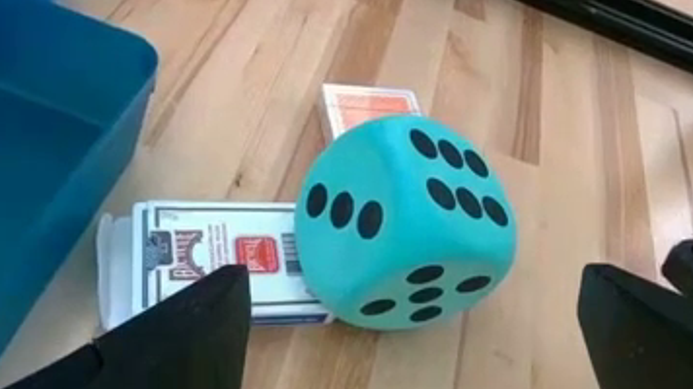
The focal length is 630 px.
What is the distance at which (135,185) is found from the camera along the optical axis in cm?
34.8

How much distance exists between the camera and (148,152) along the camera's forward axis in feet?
1.197

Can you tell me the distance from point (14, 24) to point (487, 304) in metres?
0.300

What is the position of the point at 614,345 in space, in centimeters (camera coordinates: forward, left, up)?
(9.4, -4.0, -2.3)

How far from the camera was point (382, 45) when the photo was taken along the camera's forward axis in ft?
1.598

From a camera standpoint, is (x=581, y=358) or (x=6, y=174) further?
(x=581, y=358)

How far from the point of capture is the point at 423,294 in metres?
0.294

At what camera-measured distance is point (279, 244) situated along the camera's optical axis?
1.077 feet

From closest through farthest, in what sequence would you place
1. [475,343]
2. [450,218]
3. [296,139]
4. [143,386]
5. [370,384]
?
[143,386]
[450,218]
[370,384]
[475,343]
[296,139]

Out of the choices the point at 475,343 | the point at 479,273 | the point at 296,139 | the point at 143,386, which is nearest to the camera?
the point at 143,386

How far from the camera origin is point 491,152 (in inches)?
17.59

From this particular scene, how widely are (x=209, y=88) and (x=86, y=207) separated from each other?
13.1 centimetres

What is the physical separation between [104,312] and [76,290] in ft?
0.064

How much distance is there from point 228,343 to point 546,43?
52.8 cm

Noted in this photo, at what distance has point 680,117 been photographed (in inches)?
21.43

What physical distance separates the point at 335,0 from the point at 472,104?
5.49 inches

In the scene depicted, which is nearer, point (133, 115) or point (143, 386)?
point (143, 386)

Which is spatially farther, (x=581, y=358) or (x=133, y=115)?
(x=581, y=358)

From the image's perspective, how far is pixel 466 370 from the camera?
33.4cm

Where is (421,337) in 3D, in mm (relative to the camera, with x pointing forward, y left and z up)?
(339, -40, -77)

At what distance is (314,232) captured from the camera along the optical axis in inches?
12.05

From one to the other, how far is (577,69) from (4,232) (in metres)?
0.457

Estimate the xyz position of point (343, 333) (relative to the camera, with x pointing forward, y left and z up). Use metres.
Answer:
(0.328, 0.001, -0.072)
